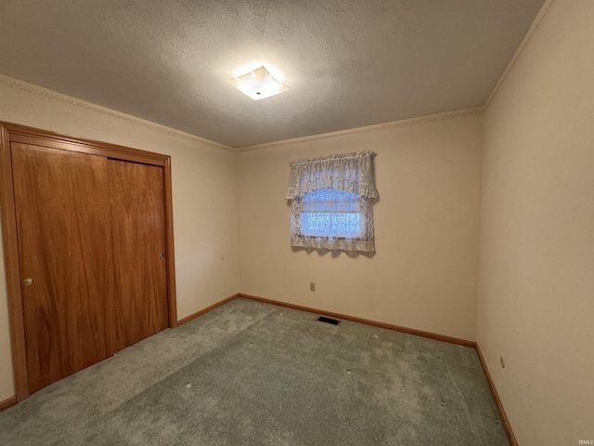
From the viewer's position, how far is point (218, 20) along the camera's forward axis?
1242 millimetres

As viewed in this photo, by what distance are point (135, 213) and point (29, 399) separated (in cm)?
168

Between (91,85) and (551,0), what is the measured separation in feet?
9.53

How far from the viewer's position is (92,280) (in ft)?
7.32

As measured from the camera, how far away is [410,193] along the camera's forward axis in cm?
267

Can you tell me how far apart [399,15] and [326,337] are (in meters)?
2.80

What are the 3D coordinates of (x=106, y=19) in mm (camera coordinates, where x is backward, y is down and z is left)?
(-1223, -1064, 1001)

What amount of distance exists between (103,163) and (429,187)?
3.38m

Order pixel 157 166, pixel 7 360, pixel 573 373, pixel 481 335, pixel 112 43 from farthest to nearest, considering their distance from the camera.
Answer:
1. pixel 157 166
2. pixel 481 335
3. pixel 7 360
4. pixel 112 43
5. pixel 573 373

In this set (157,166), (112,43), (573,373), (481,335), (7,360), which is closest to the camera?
(573,373)

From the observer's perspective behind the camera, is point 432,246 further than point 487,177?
Yes

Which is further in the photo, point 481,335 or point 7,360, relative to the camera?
point 481,335

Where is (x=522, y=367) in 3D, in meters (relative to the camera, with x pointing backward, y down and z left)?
(-1.33, 0.83, -1.29)

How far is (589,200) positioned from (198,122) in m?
3.03

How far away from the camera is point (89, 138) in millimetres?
2178

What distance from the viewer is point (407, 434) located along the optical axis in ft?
4.91

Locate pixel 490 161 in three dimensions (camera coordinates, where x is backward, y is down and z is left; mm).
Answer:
(-2057, -545, -1708)

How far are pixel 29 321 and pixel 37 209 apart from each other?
898 mm

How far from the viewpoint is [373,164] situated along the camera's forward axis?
2834 mm

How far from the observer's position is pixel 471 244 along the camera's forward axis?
2.42 meters

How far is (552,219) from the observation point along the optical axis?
1067 mm

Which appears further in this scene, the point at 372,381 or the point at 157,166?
the point at 157,166

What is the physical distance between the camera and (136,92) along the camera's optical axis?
6.42 ft
